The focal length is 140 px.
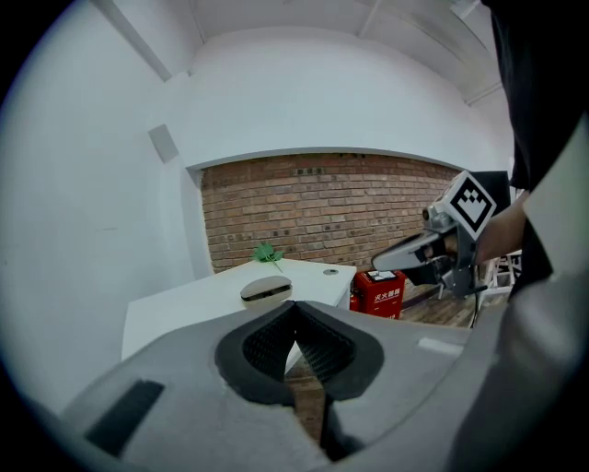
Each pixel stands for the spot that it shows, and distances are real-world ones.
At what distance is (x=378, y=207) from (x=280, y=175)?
0.79 meters

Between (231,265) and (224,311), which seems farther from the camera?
(231,265)

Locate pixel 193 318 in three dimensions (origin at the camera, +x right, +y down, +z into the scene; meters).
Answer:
(-0.294, 0.246, 0.314)

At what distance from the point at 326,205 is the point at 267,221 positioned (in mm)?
429

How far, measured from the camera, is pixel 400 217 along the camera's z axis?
1008 mm

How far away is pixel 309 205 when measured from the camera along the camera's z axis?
37.48 inches

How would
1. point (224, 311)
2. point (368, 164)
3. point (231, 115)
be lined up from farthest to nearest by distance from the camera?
point (368, 164) > point (231, 115) > point (224, 311)

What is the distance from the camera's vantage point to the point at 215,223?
0.92m

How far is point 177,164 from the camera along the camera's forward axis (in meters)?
0.67

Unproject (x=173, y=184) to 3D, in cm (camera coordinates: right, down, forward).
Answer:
(-75.6, -30.6, 67.5)

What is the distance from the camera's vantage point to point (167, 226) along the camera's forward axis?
68.7cm

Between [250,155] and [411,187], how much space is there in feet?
4.39

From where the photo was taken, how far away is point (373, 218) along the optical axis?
3.250ft

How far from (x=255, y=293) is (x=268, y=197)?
68.7cm

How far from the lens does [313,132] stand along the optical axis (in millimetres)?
762

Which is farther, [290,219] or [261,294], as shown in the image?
[290,219]

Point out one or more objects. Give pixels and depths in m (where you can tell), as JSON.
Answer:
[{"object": "red box", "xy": [377, 292], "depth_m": 0.837}, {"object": "beige glasses case", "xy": [268, 292]}, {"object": "brick wall", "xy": [322, 207], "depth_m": 0.959}, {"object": "green sprig", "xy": [268, 252], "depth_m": 0.811}]

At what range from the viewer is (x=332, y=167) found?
3.076ft
